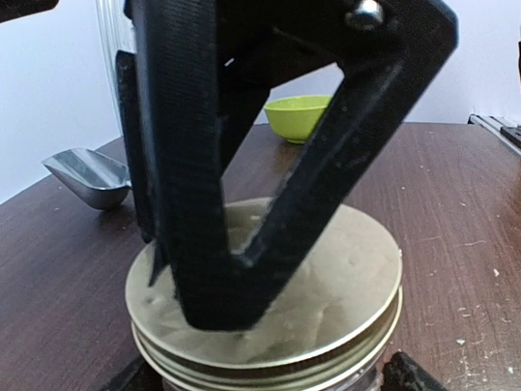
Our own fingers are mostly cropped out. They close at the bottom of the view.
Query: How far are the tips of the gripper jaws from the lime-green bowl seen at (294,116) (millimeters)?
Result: 344 millimeters in a straight line.
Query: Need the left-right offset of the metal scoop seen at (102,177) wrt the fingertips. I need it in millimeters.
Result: From here, 179 millimeters left.
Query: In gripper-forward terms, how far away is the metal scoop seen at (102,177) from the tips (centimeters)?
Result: 23.2 centimeters.
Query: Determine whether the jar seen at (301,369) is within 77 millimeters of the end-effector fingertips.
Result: Yep
